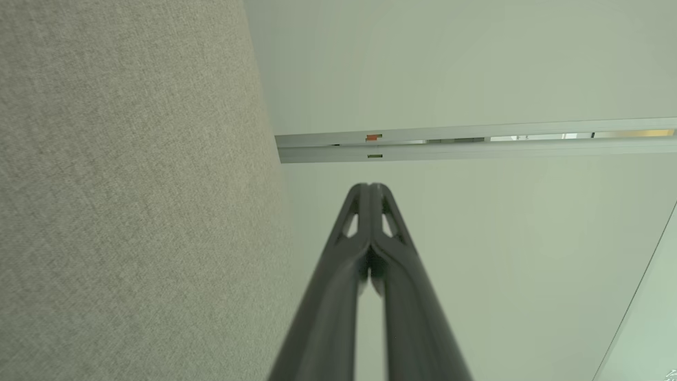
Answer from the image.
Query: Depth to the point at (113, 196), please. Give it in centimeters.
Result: about 18.3 centimeters
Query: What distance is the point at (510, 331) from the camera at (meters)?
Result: about 1.060 meters
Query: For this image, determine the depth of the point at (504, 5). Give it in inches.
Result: about 23.2 inches
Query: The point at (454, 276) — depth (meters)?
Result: about 0.958 meters
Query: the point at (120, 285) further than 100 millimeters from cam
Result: yep
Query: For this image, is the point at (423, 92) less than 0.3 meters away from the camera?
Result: nope
